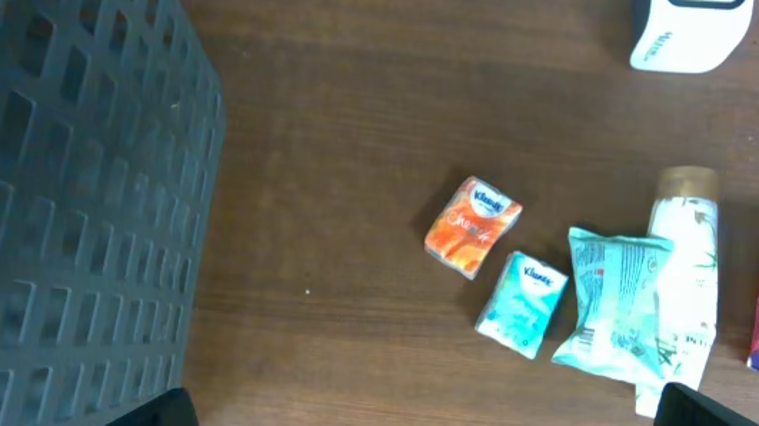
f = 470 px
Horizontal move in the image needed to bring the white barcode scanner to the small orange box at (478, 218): left.
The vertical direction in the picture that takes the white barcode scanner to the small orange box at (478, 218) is down.
